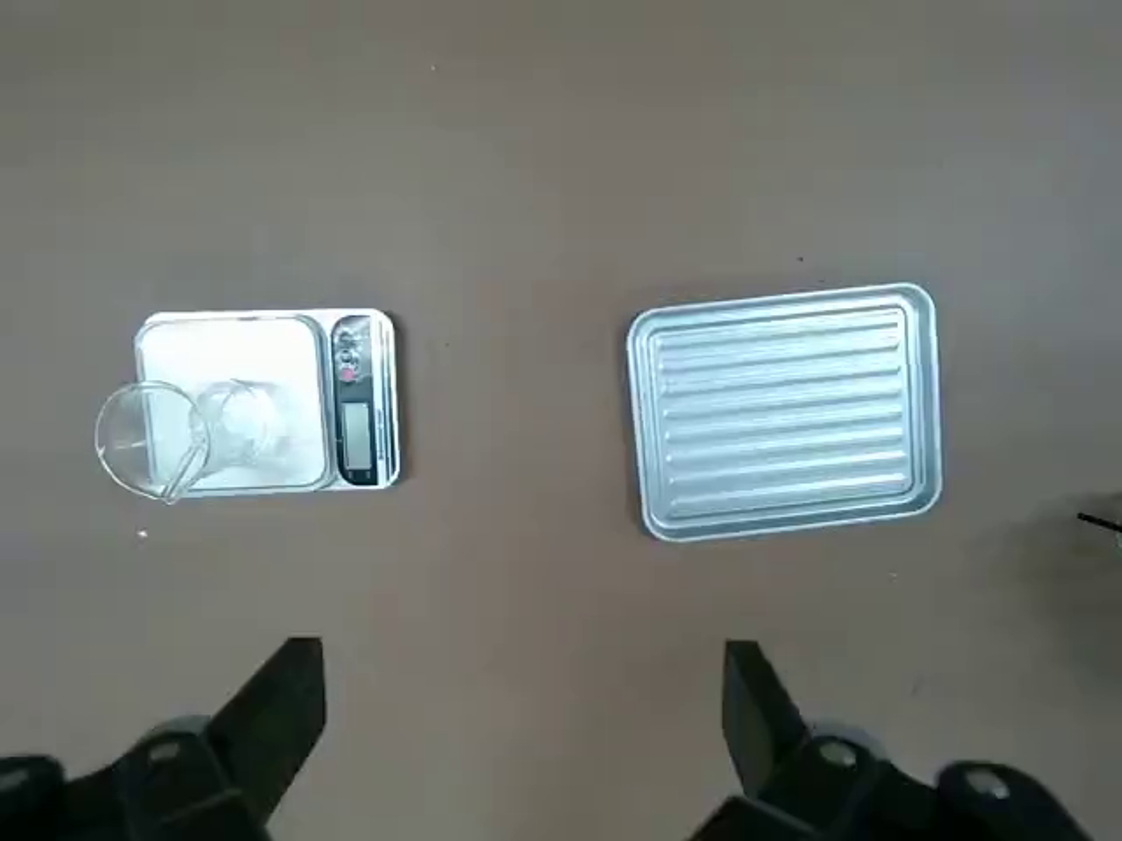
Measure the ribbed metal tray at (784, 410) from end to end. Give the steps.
Actual size: about 25.8 cm
Edge pixels: (635, 428), (939, 398)
Apparent size = sqrt((939 - 635)^2 + (428 - 398)^2) = 305 px
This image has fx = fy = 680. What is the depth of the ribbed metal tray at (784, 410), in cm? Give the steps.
Distance from the camera = focal length * actual size / apparent size = 680 * 25.8 / 305 = 57.5 cm
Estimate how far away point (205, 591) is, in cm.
58.9
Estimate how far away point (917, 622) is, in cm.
60.4
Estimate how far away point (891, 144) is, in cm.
55.5
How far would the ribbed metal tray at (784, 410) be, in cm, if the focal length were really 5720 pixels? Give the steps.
Distance from the camera = focal length * actual size / apparent size = 5720 * 25.8 / 305 = 483.9 cm
